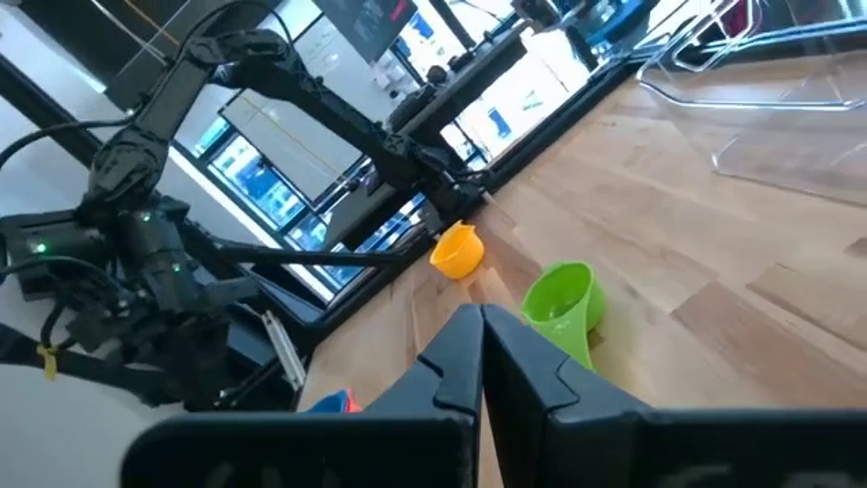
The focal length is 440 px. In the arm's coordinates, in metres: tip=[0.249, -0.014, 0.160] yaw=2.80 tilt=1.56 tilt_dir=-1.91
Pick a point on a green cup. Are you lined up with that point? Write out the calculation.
Green cup: pixel (566, 323)
Spot straight below the gripper: below the picture
Error right in the picture ≈ -0.010 m
Error up in the picture ≈ 0.186 m
Picture right, in the arm's axes = (cos(yaw), sin(yaw)) = (cos(2.80), sin(2.80)) = (-0.942, 0.335)
Picture up, in the arm's axes = (-sin(yaw), cos(yaw)) = (-0.335, -0.942)
Move = error right · picture right + error up · picture up = -0.010 · (-0.942, 0.335) + 0.186 · (-0.335, -0.942) = (-0.053, -0.179) m
Goal = tip + move = (0.249, -0.014) + (-0.053, -0.179) = (0.196, -0.193) m
Distance to move = √((-0.053)² + (-0.179)²) = 0.187 m
Lined up (within 0.02 m)? 0.187 ≥ 0.02, so no
